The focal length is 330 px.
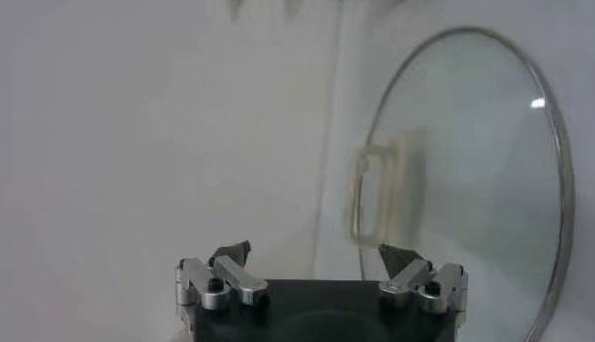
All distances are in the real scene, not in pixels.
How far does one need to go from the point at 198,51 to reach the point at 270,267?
0.418m

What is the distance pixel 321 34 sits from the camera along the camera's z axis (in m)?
0.623

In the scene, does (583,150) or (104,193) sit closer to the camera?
(583,150)

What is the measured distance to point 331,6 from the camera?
627mm

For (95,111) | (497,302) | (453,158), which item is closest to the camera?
(497,302)

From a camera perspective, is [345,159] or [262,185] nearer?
[345,159]

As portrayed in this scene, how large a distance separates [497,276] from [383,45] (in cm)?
31.3

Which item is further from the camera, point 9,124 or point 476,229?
point 9,124

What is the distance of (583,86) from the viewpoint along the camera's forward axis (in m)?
0.183

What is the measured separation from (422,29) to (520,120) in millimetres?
167

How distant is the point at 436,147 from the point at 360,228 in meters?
0.186

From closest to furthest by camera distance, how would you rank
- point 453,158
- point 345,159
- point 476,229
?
point 476,229
point 453,158
point 345,159

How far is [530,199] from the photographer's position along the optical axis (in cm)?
20.8

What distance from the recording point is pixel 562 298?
7.17 inches

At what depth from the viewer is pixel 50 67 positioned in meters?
0.563

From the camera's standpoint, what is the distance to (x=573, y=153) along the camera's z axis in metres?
0.184

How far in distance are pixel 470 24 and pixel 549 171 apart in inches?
5.73

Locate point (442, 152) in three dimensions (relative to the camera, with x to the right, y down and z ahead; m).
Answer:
(0.132, -0.017, 0.298)

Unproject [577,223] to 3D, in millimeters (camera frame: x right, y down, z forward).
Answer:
(155, 29, 178)

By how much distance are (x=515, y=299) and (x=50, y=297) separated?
696mm

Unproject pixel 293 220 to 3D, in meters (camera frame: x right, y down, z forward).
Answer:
(-0.007, 0.094, 0.628)

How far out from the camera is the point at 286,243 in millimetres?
629

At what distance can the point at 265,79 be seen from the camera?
0.611 m
